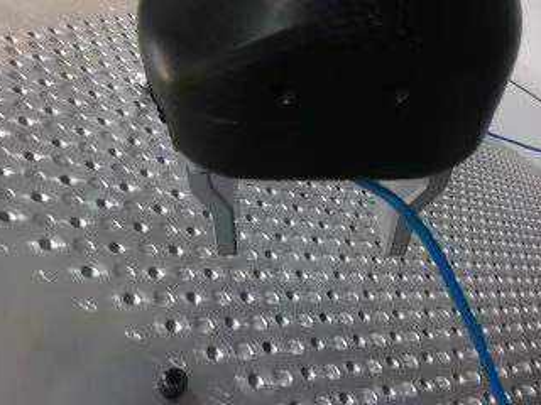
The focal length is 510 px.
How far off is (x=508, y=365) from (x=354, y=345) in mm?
121

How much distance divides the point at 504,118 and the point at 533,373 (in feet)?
3.137

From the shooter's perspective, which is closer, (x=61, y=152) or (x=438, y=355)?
(x=61, y=152)

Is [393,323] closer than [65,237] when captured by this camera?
No

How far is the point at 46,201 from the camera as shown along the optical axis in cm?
22.7

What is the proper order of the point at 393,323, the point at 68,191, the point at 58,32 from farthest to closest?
1. the point at 58,32
2. the point at 393,323
3. the point at 68,191

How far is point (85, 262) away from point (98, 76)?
0.541ft

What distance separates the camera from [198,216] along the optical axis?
10.71 inches

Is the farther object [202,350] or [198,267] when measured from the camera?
[198,267]

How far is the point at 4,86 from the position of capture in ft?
0.905

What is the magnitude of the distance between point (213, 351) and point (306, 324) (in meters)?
0.060

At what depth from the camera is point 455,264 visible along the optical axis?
14.94 inches

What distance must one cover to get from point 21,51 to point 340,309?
0.240 metres

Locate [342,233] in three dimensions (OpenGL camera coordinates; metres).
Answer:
(0.047, -0.020, -0.332)

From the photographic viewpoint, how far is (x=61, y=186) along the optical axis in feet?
0.783

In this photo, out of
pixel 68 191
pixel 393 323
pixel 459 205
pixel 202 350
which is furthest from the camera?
pixel 459 205

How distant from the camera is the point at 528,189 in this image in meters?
0.638

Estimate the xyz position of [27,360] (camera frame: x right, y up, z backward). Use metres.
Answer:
(-0.080, -0.052, -0.168)

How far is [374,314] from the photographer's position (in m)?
0.282

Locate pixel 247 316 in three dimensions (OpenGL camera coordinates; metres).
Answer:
(-0.010, -0.052, -0.233)

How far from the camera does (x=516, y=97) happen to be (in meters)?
1.128

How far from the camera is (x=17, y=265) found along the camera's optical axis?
0.194m

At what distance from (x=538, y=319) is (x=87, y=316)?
1.069 ft
